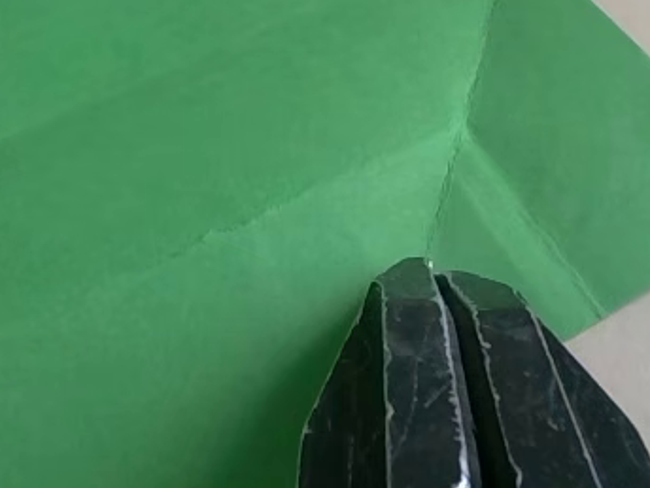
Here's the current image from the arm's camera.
Q: Report the depth value at the paper near (123, 129).
A: Around 11.8 cm.
Q: Report the depth value at the point at (537, 422).
A: Around 6.4 cm.
Q: Report the depth value at the point at (556, 375).
A: Around 6.9 cm.
Q: Report the depth value at the point at (329, 218).
A: Around 11.1 cm.
Q: Report the depth value at the point at (169, 366).
A: Around 10.0 cm.
Q: Report the depth value at the point at (497, 25).
A: Around 12.5 cm.
